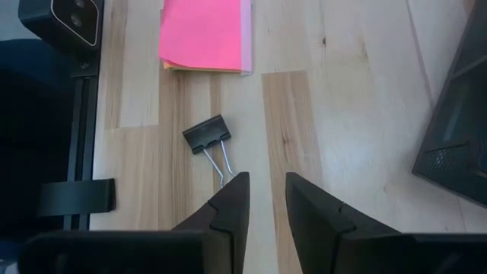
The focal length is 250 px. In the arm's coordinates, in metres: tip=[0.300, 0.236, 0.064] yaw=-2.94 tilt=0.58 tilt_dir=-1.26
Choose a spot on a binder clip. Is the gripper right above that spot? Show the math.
Binder clip: at (205, 135)
Going straight down, the gripper lands at: (265, 185)
Offset right in the picture: about -0.045 m
Offset up in the picture: about 0.038 m
Picture right, in the arm's axes = (cos(yaw), sin(yaw)) = (cos(-2.94), sin(-2.94)) = (-0.980, -0.200)
Picture up, in the arm's axes = (-sin(yaw), cos(yaw)) = (0.200, -0.980)
Move = offset right * picture right + offset up * picture up = -0.045 * (-0.980, -0.200) + 0.038 * (0.200, -0.980) = (0.052, -0.028) m
New position = tip + move = (0.300, 0.236) + (0.052, -0.028) = (0.352, 0.208) m
Distance to move = sqrt(0.052^2 + (-0.028)^2) = 0.059 m
Lined up (within 0.02 m)? 0.059 >= 0.02, so no
